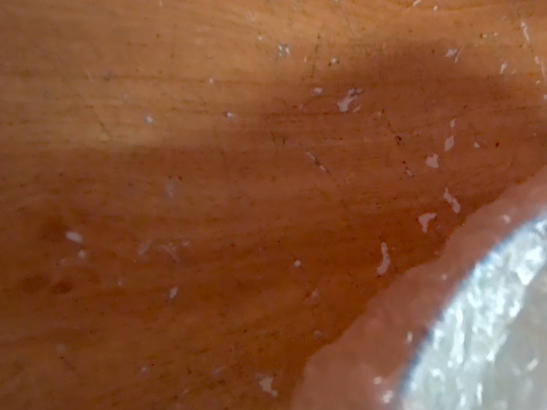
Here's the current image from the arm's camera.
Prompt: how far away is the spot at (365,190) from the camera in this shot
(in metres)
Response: 0.133 metres

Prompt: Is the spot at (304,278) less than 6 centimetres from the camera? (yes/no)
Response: No

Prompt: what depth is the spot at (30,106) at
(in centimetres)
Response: 11.0 centimetres

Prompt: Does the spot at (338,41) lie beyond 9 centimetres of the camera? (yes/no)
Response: Yes

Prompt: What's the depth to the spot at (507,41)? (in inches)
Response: 5.8 inches

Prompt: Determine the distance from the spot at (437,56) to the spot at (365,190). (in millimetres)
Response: 46 millimetres

